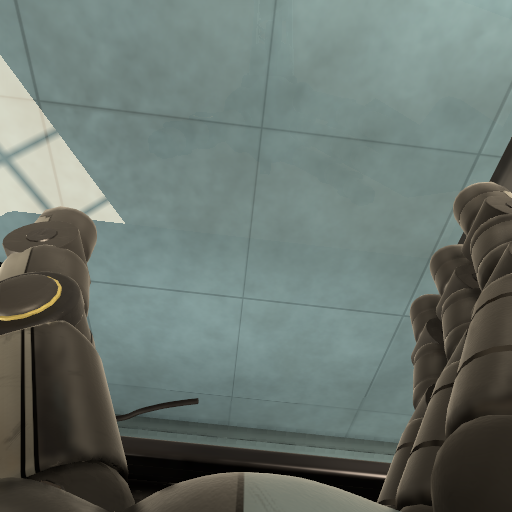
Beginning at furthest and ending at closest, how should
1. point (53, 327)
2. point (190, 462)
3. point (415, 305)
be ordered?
point (190, 462) > point (415, 305) > point (53, 327)

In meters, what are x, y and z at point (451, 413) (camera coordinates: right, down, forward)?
(0.033, 0.027, 0.056)

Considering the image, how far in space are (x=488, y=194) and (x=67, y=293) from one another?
15.3 centimetres

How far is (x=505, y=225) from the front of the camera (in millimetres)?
103

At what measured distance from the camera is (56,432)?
0.209 ft

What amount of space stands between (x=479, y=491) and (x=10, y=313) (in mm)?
105

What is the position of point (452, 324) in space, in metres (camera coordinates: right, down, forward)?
(0.069, 0.024, 0.116)

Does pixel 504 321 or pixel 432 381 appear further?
pixel 432 381

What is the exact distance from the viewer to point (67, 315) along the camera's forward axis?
0.307 ft

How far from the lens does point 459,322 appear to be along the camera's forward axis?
0.113m

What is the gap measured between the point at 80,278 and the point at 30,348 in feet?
0.138

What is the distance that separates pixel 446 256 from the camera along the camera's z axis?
150mm

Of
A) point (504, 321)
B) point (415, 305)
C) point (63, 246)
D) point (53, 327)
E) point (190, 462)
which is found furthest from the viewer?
point (190, 462)

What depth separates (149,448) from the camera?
0.396 metres

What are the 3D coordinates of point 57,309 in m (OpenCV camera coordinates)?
(-0.055, 0.015, 0.092)

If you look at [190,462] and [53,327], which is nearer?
[53,327]

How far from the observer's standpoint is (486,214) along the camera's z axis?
115 millimetres

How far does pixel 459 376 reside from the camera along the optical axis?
0.062 metres

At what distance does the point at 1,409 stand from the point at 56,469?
0.018m

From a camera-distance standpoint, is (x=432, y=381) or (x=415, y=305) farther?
(x=415, y=305)

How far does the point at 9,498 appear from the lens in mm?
39

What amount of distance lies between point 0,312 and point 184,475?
41.7cm

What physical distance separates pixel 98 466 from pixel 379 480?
0.444m
